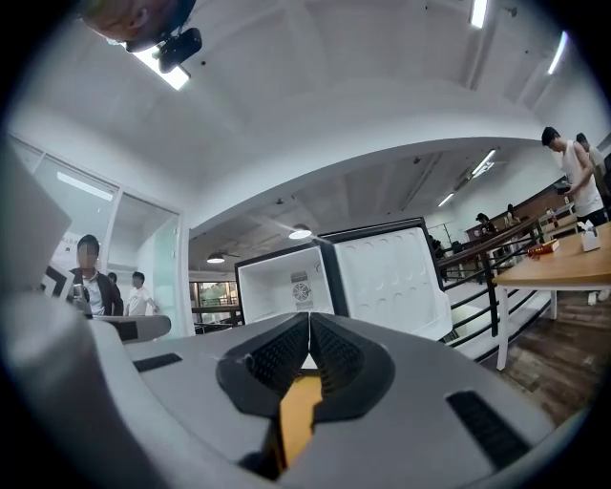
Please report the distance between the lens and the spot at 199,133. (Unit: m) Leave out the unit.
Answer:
1.68
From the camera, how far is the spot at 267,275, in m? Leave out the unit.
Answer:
0.74
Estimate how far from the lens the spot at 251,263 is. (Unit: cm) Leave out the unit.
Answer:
56
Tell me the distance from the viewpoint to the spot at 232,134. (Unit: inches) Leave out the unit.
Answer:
76
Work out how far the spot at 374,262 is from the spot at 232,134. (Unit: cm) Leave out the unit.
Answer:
284
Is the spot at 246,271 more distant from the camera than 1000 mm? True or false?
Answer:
False.
